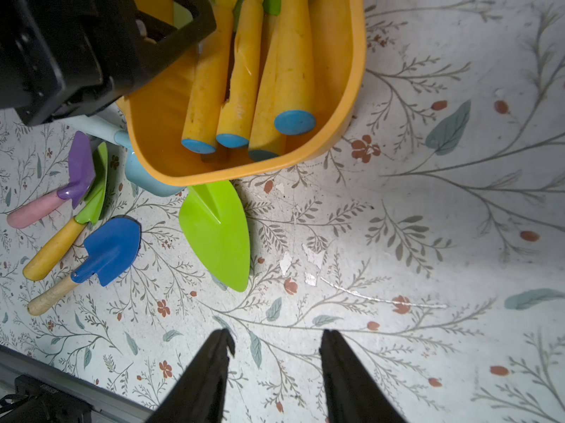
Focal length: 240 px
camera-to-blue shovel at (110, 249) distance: 0.282 meters
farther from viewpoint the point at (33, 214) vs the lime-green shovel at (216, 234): the point at (33, 214)
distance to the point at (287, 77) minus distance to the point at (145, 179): -0.111 meters
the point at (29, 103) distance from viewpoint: 0.103 meters
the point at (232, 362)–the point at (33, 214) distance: 0.336 meters
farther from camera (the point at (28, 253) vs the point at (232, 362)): the point at (28, 253)
